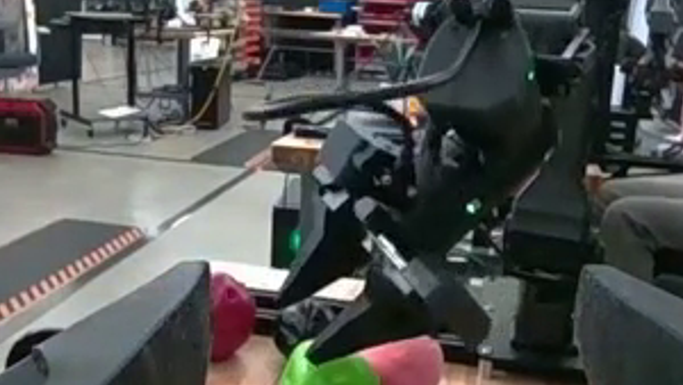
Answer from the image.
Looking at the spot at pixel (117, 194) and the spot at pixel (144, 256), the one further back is the spot at pixel (117, 194).
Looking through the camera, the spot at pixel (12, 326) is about 266 cm away.
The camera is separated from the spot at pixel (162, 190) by 443 cm.
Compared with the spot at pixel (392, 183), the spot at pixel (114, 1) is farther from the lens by 520 cm.
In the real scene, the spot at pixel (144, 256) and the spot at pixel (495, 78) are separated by 314 cm, point to point.
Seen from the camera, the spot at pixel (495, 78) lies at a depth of 42 cm.
